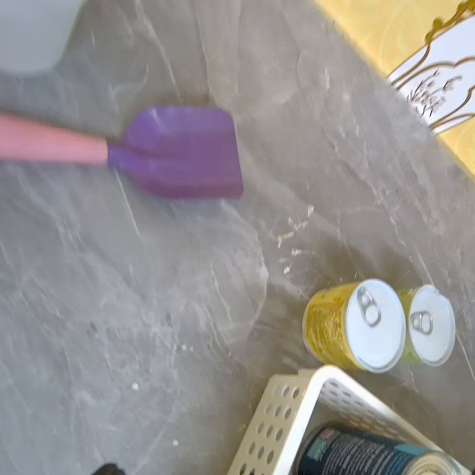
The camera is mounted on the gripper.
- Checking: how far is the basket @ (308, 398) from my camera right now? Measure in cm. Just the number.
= 23.8
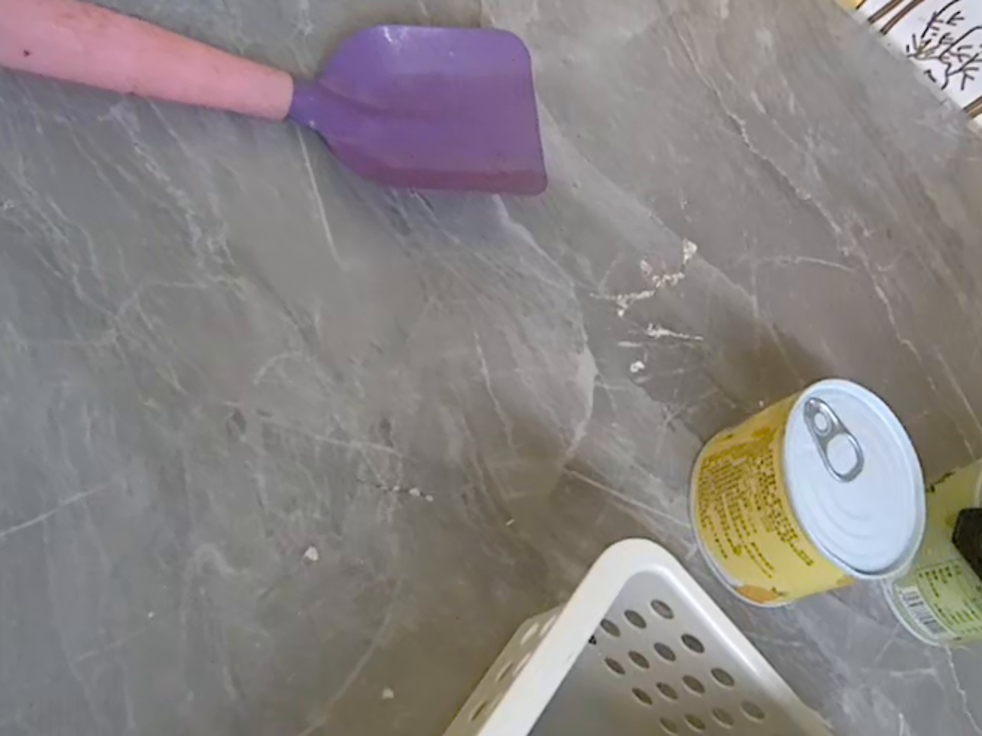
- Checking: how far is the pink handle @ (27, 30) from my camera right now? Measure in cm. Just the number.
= 30.4
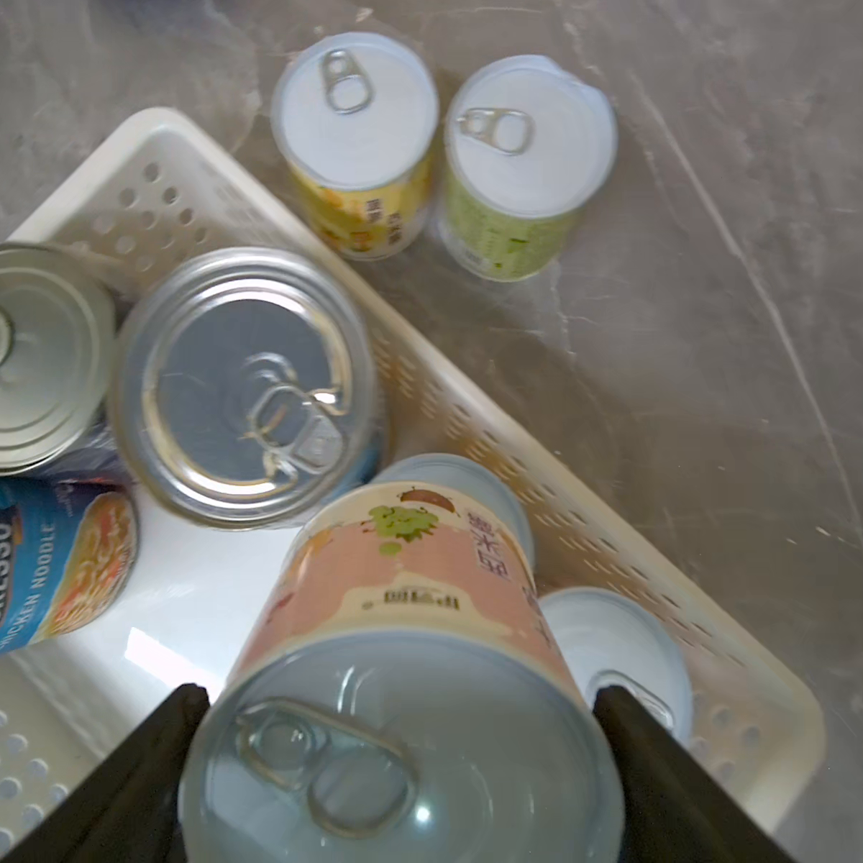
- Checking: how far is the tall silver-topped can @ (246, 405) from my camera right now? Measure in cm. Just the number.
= 15.7
